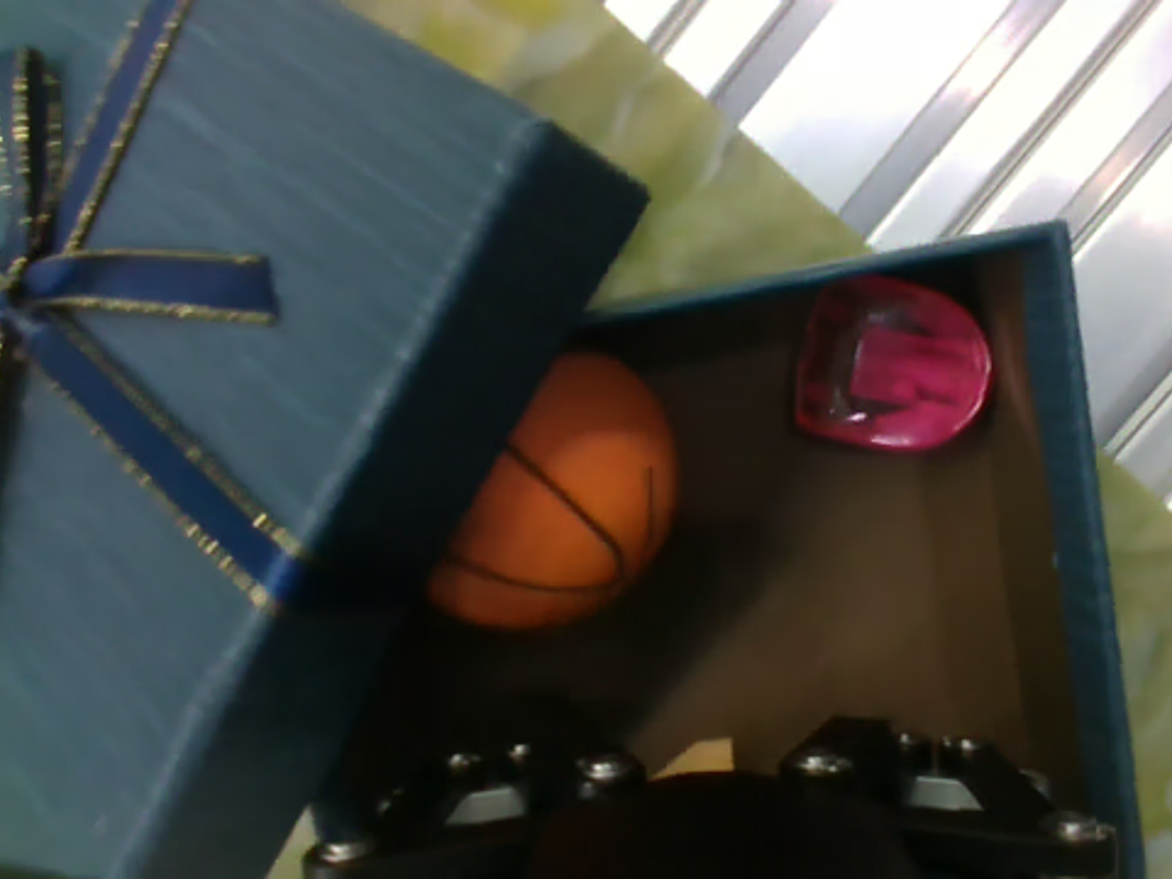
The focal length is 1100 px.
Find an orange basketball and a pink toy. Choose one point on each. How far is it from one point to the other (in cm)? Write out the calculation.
Orange basketball: at (565, 526), depth ≈ 20.1 cm
Pink toy: at (897, 355), depth ≈ 24.0 cm
Gap in the image plane ≈ 7.4 cm
Depth gap = 24.0 - 20.1 = 3.9 cm
Straight-line distance = √(gap in the image plane² + depth gap²) = √(7.4² + 3.9²) = 8.4 cm
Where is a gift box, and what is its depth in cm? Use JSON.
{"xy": [272, 289], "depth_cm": 16.3}
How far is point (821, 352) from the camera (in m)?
0.243
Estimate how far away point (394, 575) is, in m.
0.174
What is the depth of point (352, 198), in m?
0.158
